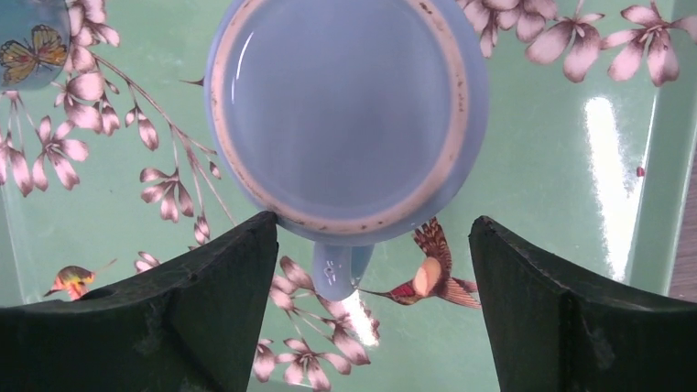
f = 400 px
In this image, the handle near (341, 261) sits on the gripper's left.
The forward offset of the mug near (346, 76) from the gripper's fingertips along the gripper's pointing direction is 3cm.
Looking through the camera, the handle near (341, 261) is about 16cm away.
